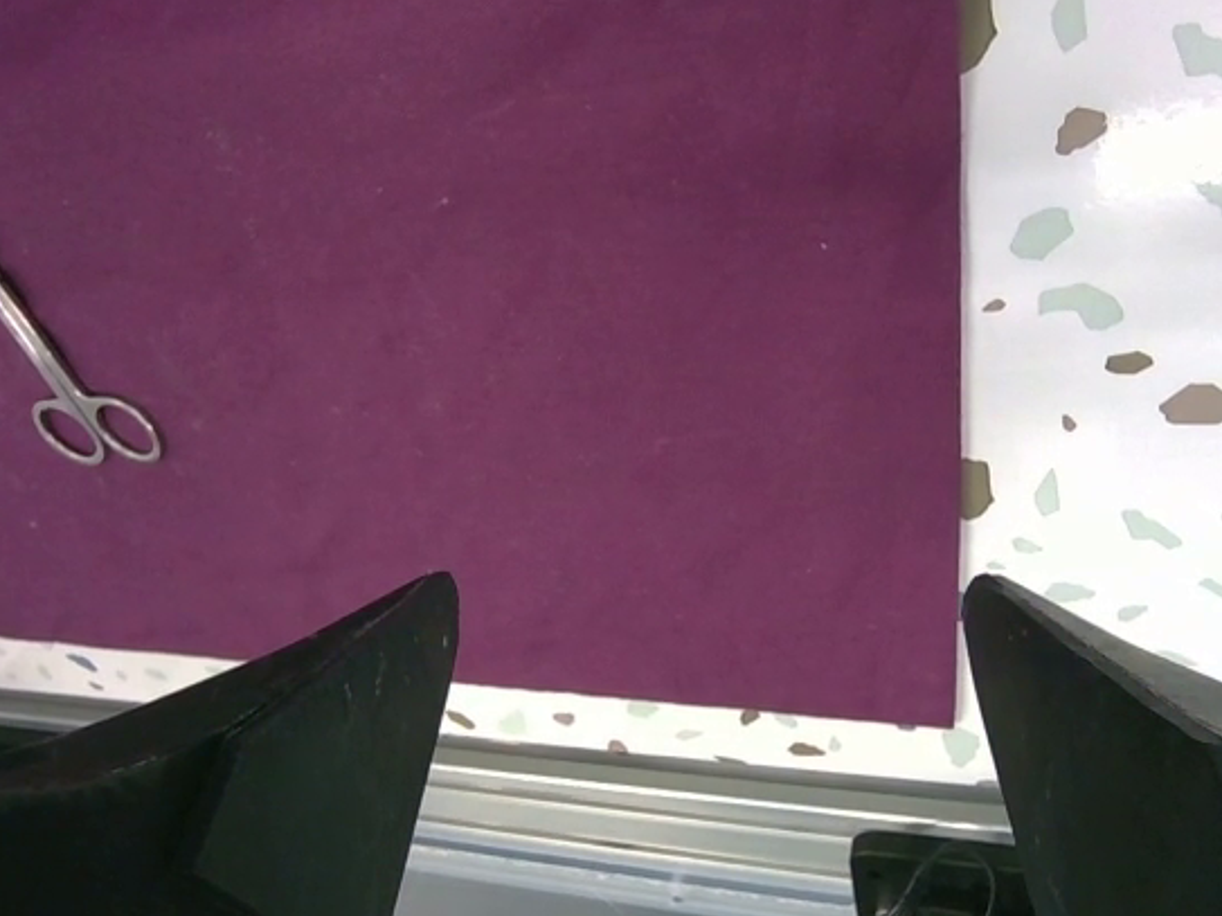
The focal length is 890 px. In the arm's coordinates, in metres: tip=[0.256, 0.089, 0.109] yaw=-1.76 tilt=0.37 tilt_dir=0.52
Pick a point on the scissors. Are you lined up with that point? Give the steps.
Scissors: at (73, 401)
Going straight down, the gripper lands at: (808, 341)
Gap right in the picture ≈ -0.258 m
Gap up in the picture ≈ -0.050 m
Picture right, in the arm's axes = (cos(yaw), sin(yaw)) = (cos(-1.76), sin(-1.76)) = (-0.188, -0.982)
Picture up, in the arm's axes = (-sin(yaw), cos(yaw)) = (0.982, -0.188)
Move = gap right × picture right + gap up × picture up = -0.258 × (-0.188, -0.982) + (-0.050) × (0.982, -0.188) = (-0.001, 0.263) m
New position = tip + move = (0.256, 0.089) + (-0.001, 0.263) = (0.255, 0.352) m
Length of the move = √((-0.001)² + 0.263²) = 0.263 m
Lined up (within 0.02 m)? 0.263 ≥ 0.02, so no
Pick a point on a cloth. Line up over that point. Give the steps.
Cloth: at (516, 264)
Going straight down, the gripper lands at: (808, 341)
Gap right in the picture ≈ -0.079 m
Gap up in the picture ≈ 0.014 m
Picture right, in the arm's axes = (cos(yaw), sin(yaw)) = (cos(-1.76), sin(-1.76)) = (-0.188, -0.982)
Picture up, in the arm's axes = (-sin(yaw), cos(yaw)) = (0.982, -0.188)
Move = gap right × picture right + gap up × picture up = -0.079 × (-0.188, -0.982) + 0.014 × (0.982, -0.188) = (0.029, 0.075) m
New position = tip + move = (0.256, 0.089) + (0.029, 0.075) = (0.285, 0.164) m
Length of the move = √(0.029² + 0.075²) = 0.080 m
Lined up before the move (within 0.02 m)? 0.080 ≥ 0.02, so no
